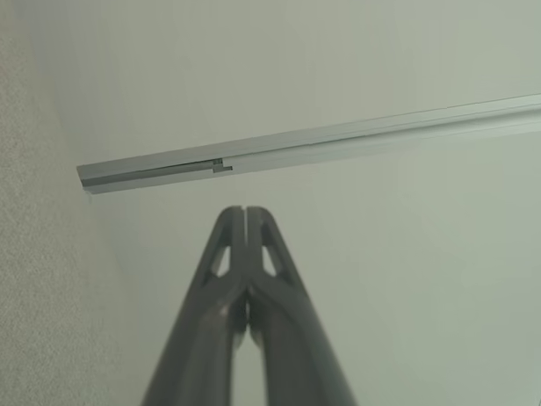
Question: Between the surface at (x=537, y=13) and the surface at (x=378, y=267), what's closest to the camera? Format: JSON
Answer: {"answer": "surface at (x=537, y=13)"}

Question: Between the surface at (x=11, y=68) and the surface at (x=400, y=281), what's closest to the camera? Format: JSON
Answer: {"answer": "surface at (x=11, y=68)"}

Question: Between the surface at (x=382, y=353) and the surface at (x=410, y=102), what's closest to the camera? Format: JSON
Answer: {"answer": "surface at (x=410, y=102)"}

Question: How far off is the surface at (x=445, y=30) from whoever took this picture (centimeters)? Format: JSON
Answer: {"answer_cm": 67.1}

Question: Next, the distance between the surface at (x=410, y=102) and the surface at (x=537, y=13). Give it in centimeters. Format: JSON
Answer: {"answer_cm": 23.4}

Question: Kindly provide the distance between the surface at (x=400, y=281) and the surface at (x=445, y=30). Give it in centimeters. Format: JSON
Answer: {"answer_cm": 51.9}

